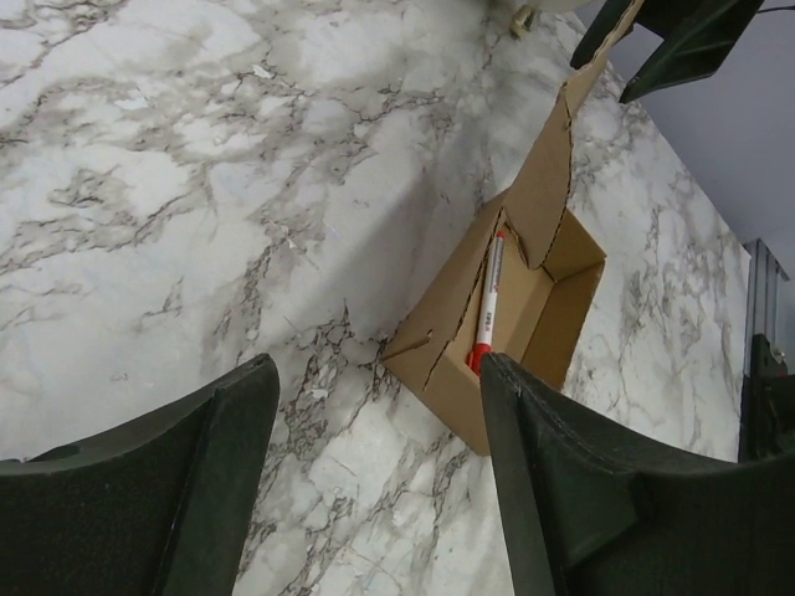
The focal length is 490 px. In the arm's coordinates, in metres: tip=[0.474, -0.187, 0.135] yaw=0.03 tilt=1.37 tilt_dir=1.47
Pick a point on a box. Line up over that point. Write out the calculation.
Box: at (553, 263)
Spot straight below the gripper: (259, 429)
Offset right in the image ≈ 0.221 m
Offset up in the image ≈ 0.155 m
Image right, in the arm's axes = (cos(yaw), sin(yaw)) = (cos(0.03), sin(0.03)) = (1.000, 0.030)
Image up, in the arm's axes = (-sin(yaw), cos(yaw)) = (-0.030, 1.000)
Move = offset right · image right + offset up · image up = 0.221 · (1.000, 0.030) + 0.155 · (-0.030, 1.000) = (0.216, 0.162) m
Target = tip + move = (0.474, -0.187) + (0.216, 0.162) = (0.690, -0.025) m
Distance to move = √(0.216² + 0.162²) = 0.270 m
Lined up before moving (within 0.02 m)? 0.270 ≥ 0.02, so no
